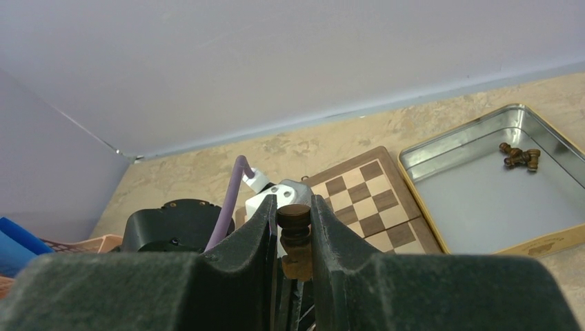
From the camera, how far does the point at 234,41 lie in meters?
0.531

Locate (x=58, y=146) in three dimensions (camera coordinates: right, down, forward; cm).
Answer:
(-60.4, -6.0, 74.7)

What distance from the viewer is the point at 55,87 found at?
0.692 metres

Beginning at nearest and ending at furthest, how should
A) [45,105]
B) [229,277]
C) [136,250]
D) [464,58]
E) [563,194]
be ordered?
[229,277] < [136,250] < [563,194] < [464,58] < [45,105]

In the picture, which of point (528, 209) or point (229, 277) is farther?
point (528, 209)

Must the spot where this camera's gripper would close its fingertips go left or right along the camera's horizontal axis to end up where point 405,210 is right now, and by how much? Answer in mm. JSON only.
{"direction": "right", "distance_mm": 150}

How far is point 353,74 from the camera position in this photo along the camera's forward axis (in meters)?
0.554

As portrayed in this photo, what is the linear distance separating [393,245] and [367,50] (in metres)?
0.326

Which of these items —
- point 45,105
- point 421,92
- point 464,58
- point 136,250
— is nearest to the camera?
point 136,250

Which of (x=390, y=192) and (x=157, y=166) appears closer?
(x=390, y=192)

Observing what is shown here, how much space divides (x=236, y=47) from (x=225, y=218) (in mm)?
425

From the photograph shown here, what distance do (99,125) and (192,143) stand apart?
0.840 feet

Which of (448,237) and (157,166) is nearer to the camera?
(448,237)

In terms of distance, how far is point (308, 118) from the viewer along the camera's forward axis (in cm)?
65.5

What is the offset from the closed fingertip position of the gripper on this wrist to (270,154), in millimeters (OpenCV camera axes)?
(-56, -48, 489)

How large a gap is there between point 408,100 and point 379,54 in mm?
108

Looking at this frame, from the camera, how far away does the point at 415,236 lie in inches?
15.24

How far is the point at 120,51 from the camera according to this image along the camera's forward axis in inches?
22.95

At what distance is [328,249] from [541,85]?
0.556 meters

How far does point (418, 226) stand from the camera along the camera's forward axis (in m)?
0.392

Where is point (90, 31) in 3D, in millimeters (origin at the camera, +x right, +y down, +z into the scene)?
(-391, -261, 555)

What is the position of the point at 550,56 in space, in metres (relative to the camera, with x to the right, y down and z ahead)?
(0.402, -0.181, 0.473)

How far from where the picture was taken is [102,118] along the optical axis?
2.507 feet

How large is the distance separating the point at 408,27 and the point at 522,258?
0.516 metres

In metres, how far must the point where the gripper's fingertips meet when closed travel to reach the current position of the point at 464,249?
0.320

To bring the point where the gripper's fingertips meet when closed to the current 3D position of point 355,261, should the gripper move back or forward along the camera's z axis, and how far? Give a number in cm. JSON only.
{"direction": "back", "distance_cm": 7.8}

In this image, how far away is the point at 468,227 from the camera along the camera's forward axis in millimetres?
388
